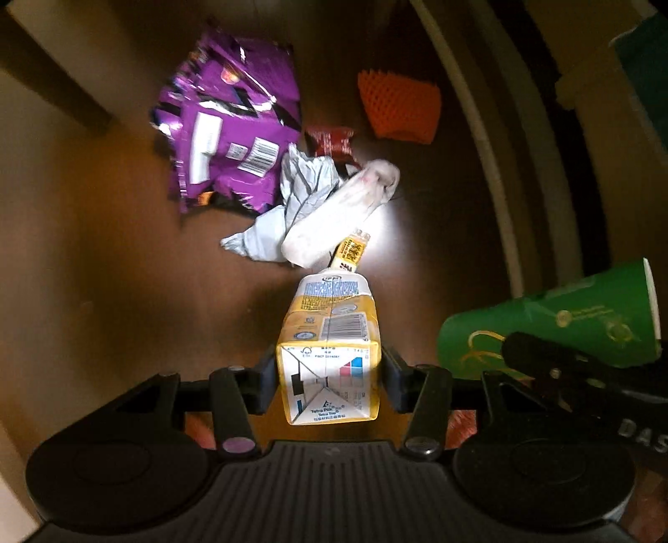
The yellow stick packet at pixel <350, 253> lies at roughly 298mm from the camera.
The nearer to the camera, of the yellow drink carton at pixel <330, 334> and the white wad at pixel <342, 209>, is the yellow drink carton.
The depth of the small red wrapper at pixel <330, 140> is 282mm.
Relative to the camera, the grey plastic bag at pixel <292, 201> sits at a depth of 280mm.
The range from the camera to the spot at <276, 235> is 295mm.
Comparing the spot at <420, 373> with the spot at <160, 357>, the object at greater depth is the spot at <160, 357>.
